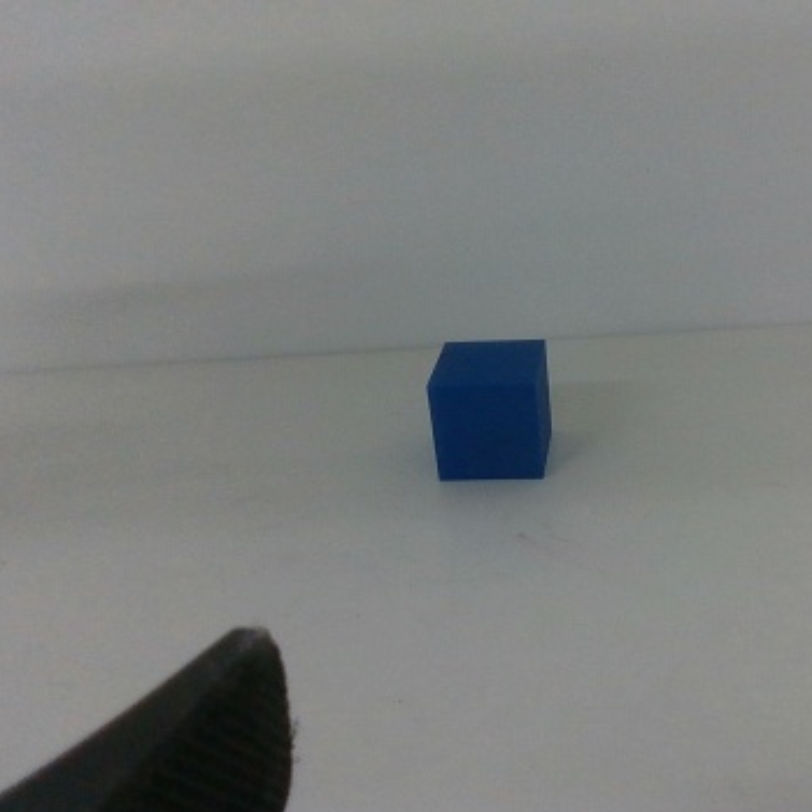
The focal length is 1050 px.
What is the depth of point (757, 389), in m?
0.568
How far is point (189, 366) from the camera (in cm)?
66.4
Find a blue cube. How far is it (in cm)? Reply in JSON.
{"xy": [487, 385], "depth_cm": 46.6}
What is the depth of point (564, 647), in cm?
38.0
